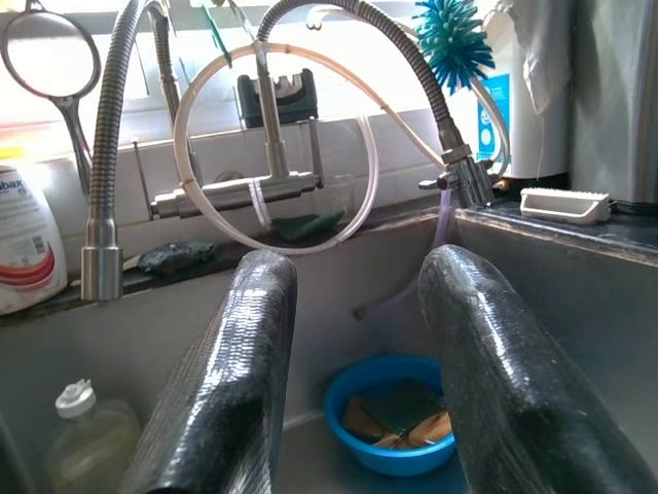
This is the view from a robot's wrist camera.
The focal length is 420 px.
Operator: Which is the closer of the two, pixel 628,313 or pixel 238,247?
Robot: pixel 628,313
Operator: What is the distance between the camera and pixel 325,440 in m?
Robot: 0.464
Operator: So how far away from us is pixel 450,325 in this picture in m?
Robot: 0.079
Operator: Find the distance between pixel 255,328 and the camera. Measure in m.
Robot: 0.064
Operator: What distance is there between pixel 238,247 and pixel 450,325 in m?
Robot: 0.388
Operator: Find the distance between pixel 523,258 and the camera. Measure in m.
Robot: 0.417
